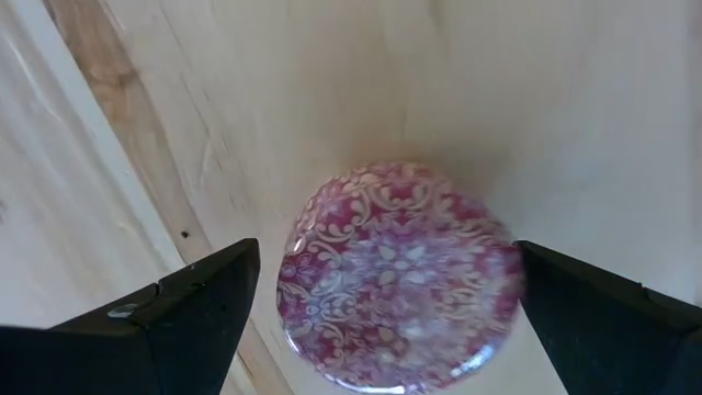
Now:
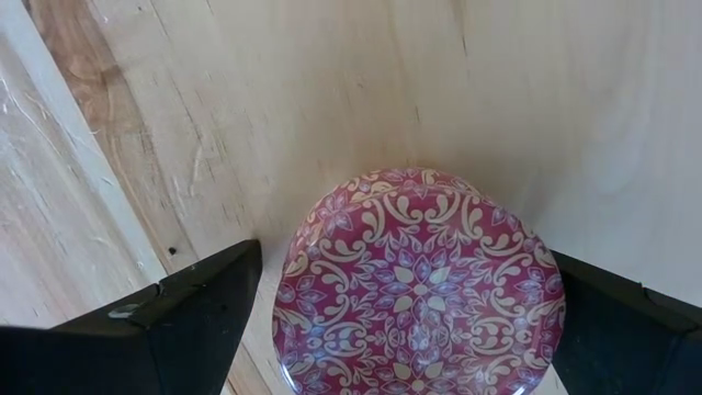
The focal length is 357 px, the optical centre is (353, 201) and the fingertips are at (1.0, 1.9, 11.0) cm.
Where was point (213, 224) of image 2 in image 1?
[221, 211]
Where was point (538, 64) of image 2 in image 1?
[509, 66]
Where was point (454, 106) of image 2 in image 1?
[435, 105]
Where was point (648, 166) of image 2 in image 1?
[607, 157]
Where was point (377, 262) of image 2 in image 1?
[364, 242]
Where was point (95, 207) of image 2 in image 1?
[116, 197]
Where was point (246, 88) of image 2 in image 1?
[249, 91]
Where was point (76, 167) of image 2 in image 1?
[98, 161]
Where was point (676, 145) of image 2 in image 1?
[630, 138]
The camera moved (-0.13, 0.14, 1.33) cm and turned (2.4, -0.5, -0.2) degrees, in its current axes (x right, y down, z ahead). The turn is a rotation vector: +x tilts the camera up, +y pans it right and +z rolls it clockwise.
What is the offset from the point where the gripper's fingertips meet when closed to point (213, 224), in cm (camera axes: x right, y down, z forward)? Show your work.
Match in image 1: (221, 211)
Lens distortion: small, but the point shifts too little to triangulate reliably
Estimated depth ≈ 10.6 cm
Right of the camera = (x - centre x) * depth / focal length = (213 - 353) * 10.6 / 357 = -4.2 cm
Down from the camera = (y - centre y) * depth / focal length = (224 - 201) * 10.6 / 357 = 0.7 cm
Offset = (right, down, depth) - fingertips = (-4.2, 0.7, 10.6) - (1.0, 1.9, 11.0) = (-5.2, -1.2, -0.4) cm
If I closed now, would that point be between the fingertips? no
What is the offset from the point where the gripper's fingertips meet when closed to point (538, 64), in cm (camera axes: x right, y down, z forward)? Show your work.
Match in image 1: (509, 66)
Lens distortion: small
Corrected for the turn = (509, 66) rotated by (-2.4, 0.5, 0.2) degrees = (511, 83)
Shift in x = 511 - 538 = -27 px
Pixels from centre = 511 - 353 = 158 px
Depth = (focal length * move right - pixels from centre * move ahead) / shift = (357 * (-0.13) - 158 * 1.33) / (-27) = (-46.41 - 210.14) / (-27) = -256.55 / (-27) = 9.5 cm
Right of the camera = (x - centre x) * depth / focal length = (538 - 353) * 9.5 / 357 = 4.9 cm
Down from the camera = (y - centre y) * depth / focal length = (64 - 201) * 9.5 / 357 = -3.6 cm
Offset = (right, down, depth) - fingertips = (4.9, -3.6, 9.5) - (1.0, 1.9, 11.0) = (3.9, -5.5, -1.5) cm
If I closed now, would that point be between the fingertips? no
